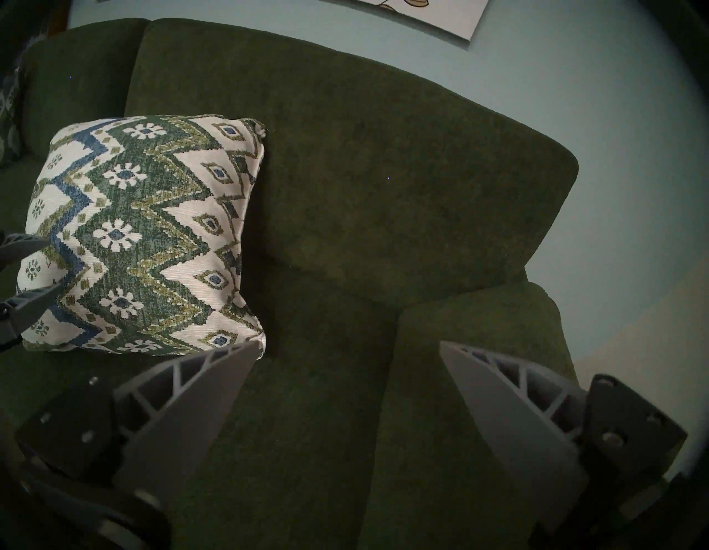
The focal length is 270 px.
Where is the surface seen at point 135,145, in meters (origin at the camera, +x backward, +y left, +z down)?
(-0.319, 0.294, -0.174)

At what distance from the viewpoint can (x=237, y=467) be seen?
34.1 cm

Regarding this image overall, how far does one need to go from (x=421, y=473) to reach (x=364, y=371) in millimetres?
218

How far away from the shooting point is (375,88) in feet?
1.46

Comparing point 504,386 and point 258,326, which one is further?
point 258,326

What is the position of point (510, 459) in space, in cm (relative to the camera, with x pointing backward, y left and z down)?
(-6.4, -4.4, 5.2)

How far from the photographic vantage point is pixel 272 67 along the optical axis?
0.45 m

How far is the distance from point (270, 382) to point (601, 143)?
1.02 metres

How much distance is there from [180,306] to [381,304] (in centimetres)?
40.3

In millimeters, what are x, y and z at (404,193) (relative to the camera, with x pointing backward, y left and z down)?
(-483, -100, -144)

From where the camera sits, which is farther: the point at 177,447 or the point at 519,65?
the point at 519,65

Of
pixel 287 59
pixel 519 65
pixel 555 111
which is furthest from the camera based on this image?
pixel 555 111

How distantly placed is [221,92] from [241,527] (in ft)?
2.36

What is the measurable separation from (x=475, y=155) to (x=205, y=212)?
1.460 ft

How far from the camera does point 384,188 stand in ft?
1.59

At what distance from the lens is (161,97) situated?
492mm

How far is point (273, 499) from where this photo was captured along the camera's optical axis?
0.33 m

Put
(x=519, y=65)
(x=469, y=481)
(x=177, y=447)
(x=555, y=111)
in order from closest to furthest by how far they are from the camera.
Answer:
(x=177, y=447), (x=469, y=481), (x=519, y=65), (x=555, y=111)

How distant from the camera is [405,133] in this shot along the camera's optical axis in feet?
1.49

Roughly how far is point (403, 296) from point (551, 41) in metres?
0.74

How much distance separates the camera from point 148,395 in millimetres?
64

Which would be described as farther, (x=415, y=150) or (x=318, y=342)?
(x=318, y=342)

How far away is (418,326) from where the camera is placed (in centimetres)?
48.8
